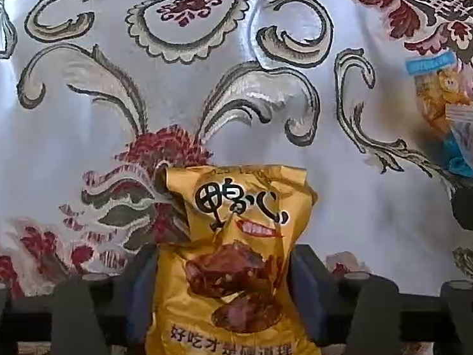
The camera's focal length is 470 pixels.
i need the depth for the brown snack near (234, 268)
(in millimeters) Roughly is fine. The depth of the brown snack near (234, 268) is 145 mm.
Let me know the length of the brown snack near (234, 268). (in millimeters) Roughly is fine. Measured end to end, the brown snack near (234, 268) is approximately 25 mm.
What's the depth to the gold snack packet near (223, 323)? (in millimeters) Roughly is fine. The depth of the gold snack packet near (223, 323) is 137 mm.
